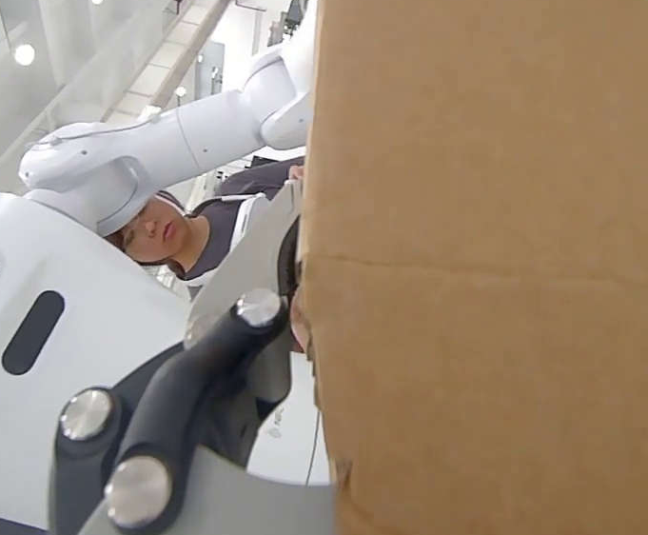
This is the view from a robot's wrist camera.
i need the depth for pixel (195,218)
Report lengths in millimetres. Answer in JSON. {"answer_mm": 1008}
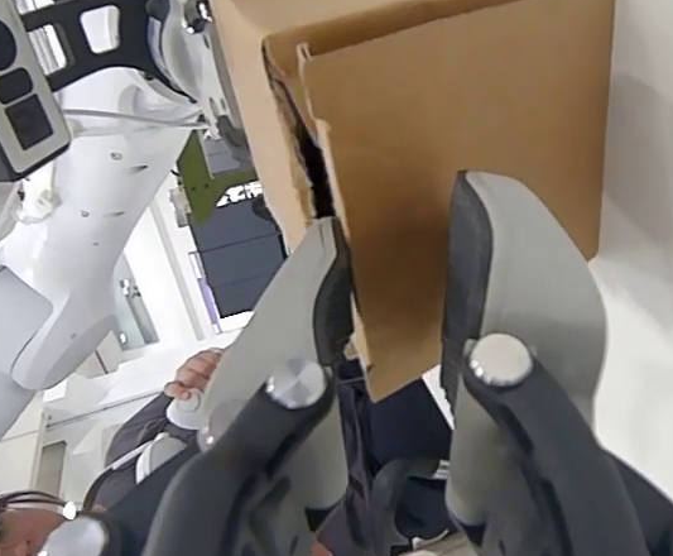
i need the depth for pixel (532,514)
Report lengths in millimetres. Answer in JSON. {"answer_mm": 75}
